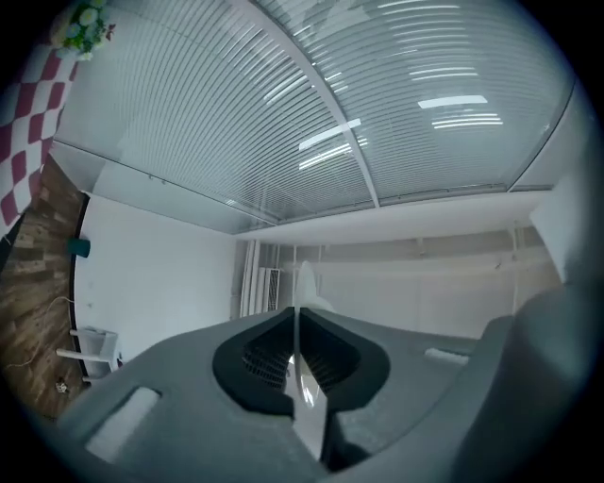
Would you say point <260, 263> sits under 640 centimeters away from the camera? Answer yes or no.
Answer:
Yes
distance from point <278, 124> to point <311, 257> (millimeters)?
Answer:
~2267 millimeters
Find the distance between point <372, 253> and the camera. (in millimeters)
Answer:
~2011 millimeters
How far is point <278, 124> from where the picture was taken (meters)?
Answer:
~0.457 meters
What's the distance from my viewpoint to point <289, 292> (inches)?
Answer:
~103.7 inches
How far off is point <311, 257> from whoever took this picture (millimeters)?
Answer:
~2571 millimeters
